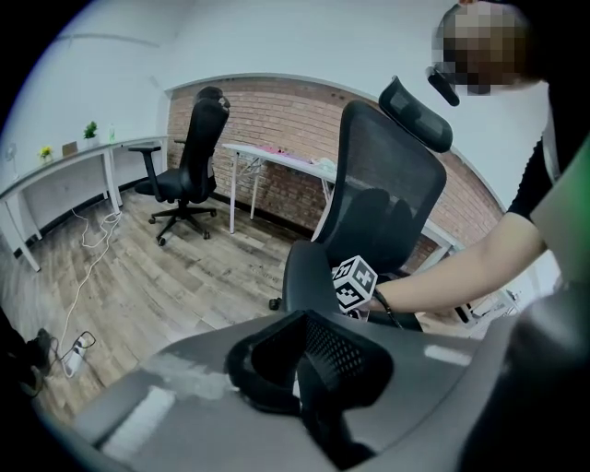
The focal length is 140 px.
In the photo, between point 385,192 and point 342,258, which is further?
point 342,258

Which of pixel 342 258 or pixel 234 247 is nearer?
pixel 342 258

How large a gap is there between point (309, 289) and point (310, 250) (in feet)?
0.32

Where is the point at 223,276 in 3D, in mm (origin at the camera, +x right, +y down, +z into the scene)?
(-498, 231, 855)

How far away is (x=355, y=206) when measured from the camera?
409mm

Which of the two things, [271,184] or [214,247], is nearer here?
[214,247]

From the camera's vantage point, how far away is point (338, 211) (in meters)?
0.41

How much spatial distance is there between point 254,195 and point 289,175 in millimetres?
393

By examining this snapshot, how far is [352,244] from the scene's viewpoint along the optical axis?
46.9cm

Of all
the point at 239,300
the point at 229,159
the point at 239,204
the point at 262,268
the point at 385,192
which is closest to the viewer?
the point at 385,192

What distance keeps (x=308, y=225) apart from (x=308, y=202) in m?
0.25

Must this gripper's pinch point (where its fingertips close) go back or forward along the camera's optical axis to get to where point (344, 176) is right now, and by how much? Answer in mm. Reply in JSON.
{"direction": "forward", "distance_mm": 261}

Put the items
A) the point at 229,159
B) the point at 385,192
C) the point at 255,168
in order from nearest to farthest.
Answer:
1. the point at 385,192
2. the point at 255,168
3. the point at 229,159

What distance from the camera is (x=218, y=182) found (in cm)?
148.4

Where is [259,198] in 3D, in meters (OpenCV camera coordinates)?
(-0.420, -0.472, 1.453)

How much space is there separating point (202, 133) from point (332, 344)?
1.07 metres

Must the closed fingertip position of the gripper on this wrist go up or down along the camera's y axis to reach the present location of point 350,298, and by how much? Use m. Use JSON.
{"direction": "down", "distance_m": 0.049}

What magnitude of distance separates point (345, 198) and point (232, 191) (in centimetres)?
89.7

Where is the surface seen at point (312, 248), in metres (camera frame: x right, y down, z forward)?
(0.031, 0.014, 0.286)

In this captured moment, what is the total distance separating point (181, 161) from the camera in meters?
0.64

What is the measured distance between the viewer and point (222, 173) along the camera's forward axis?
4.625ft

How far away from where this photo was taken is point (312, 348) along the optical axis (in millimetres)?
91

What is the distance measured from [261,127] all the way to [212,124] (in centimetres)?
56.5

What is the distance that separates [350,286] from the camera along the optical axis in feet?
0.74

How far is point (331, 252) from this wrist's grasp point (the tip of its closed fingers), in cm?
38.1

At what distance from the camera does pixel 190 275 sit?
76.5 centimetres

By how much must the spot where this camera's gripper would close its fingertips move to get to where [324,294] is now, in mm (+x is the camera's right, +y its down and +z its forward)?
(31, 25, 88)
